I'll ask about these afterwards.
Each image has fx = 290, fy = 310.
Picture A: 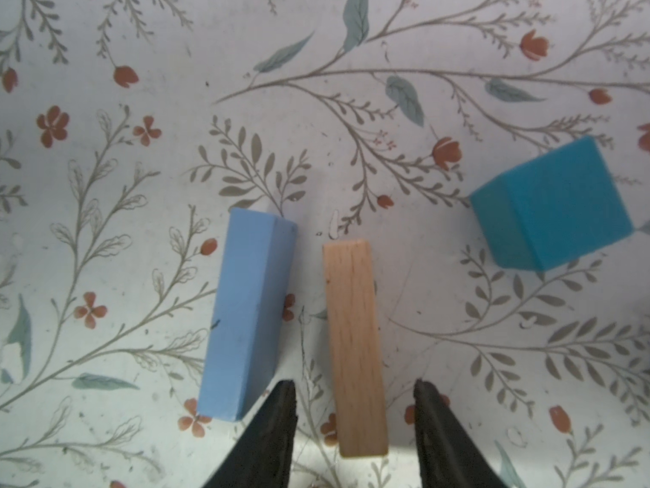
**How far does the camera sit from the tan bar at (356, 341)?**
The distance between the lens and the tan bar at (356, 341) is 0.084 meters.

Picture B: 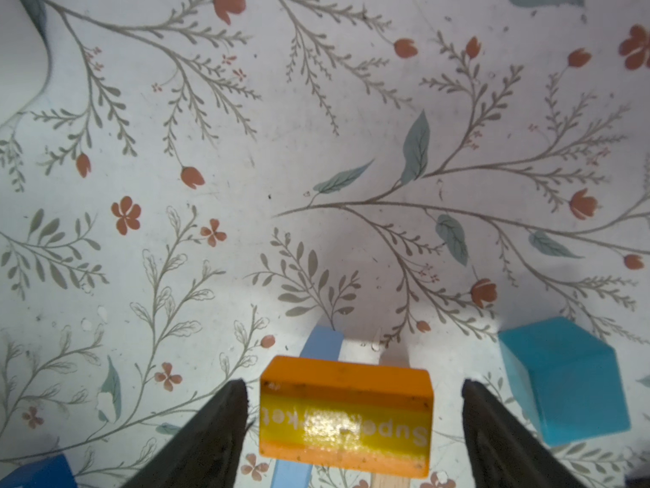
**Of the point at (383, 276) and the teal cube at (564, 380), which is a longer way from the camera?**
Of the point at (383, 276) and the teal cube at (564, 380), the one sitting further away is the point at (383, 276).

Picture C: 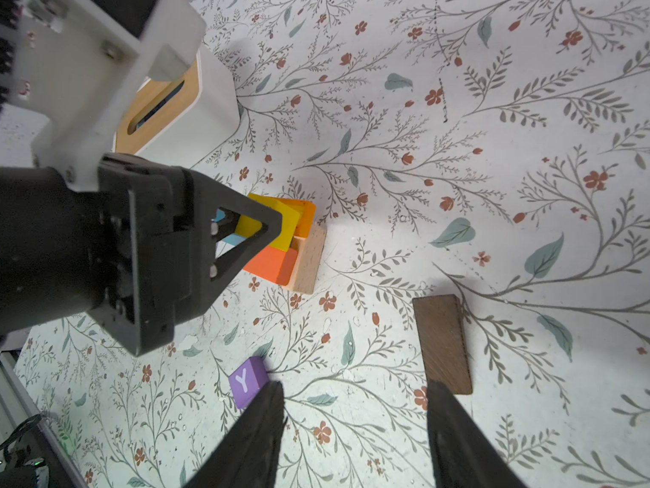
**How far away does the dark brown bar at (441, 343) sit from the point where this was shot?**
The picture puts the dark brown bar at (441, 343) at a depth of 0.188 meters.

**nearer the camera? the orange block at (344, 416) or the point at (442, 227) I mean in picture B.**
Out of the orange block at (344, 416) and the point at (442, 227), closest to the camera is the orange block at (344, 416).

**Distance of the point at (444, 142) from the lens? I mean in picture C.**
The point at (444, 142) is at a depth of 0.235 meters.

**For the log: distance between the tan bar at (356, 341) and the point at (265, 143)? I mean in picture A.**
The estimated distance from the point at (265, 143) to the tan bar at (356, 341) is 0.084 meters.

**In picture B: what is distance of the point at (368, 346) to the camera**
The camera is separated from the point at (368, 346) by 0.136 meters.

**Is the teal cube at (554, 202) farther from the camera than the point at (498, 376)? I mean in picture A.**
no

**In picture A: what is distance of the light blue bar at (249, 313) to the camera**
Measured from the camera, the light blue bar at (249, 313) is 0.091 meters away.

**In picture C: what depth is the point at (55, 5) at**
The depth of the point at (55, 5) is 0.107 meters.

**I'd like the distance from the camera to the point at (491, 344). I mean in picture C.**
The distance from the camera to the point at (491, 344) is 0.185 meters.

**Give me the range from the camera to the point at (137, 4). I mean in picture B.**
The camera is separated from the point at (137, 4) by 0.137 meters.

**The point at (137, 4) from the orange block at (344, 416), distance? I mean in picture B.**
In the real scene, the point at (137, 4) and the orange block at (344, 416) are separated by 0.185 meters, point to point.

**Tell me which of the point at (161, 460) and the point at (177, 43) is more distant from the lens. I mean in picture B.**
Between the point at (161, 460) and the point at (177, 43), the one lying at greater depth is the point at (177, 43).

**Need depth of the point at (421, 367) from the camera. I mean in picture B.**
Along the camera's viewing axis, the point at (421, 367) is 0.132 meters out.

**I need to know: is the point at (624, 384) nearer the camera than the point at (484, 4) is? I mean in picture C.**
yes

